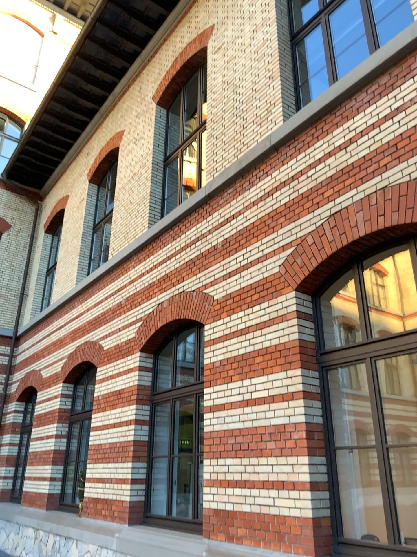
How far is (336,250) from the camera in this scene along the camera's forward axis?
14.4 ft

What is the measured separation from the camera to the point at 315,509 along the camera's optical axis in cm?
398

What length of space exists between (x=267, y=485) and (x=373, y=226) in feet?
8.50

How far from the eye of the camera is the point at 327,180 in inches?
185

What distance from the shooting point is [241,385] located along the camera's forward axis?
4875 millimetres

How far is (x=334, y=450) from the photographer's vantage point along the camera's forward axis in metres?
4.12

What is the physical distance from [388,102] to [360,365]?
2.45m

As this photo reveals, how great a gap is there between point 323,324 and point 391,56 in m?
2.63

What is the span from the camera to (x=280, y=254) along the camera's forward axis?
494 cm

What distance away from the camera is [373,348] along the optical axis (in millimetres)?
4078

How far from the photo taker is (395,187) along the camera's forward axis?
4.00 meters

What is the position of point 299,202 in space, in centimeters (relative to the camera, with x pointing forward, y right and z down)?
(490, 98, -75)

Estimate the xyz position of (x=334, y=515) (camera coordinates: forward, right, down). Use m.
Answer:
(3.96, 1.09, 2.08)

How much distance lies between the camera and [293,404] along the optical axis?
4.36 meters

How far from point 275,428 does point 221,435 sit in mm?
802

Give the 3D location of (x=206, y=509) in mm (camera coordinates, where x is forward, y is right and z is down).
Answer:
(4895, -13, 2508)
